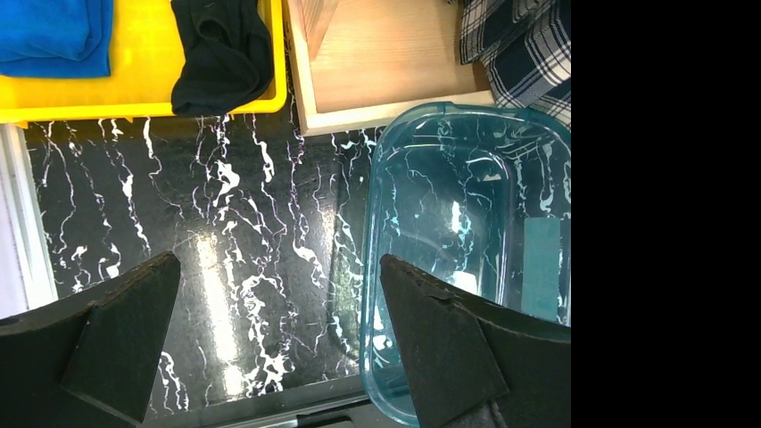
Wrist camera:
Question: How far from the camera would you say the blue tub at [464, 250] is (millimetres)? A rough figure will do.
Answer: 471

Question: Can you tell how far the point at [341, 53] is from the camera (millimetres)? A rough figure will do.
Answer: 446

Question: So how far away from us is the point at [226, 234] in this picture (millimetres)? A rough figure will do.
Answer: 445

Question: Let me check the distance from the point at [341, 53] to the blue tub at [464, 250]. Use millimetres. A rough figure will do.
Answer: 309

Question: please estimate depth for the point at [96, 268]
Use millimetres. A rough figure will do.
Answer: 433

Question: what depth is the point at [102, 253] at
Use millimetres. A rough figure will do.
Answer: 433

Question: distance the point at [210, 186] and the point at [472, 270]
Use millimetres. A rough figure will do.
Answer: 370

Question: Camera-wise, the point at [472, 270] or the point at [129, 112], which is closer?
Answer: point at [129, 112]

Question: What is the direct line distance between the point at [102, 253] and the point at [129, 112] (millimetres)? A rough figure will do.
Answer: 181

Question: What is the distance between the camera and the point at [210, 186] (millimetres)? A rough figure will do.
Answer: 442

